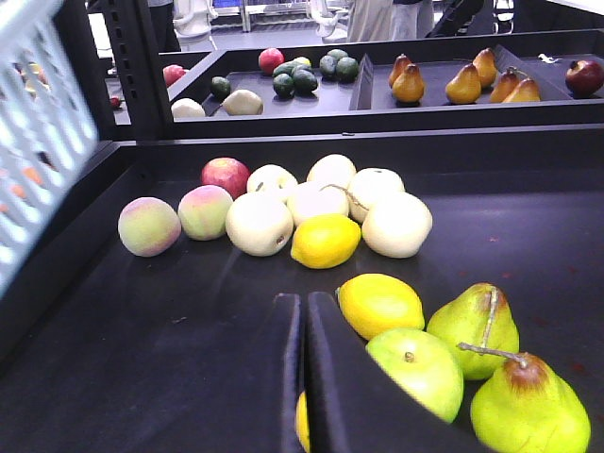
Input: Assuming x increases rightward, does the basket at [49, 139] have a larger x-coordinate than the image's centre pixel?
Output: No
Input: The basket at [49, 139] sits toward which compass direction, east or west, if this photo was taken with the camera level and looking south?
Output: East
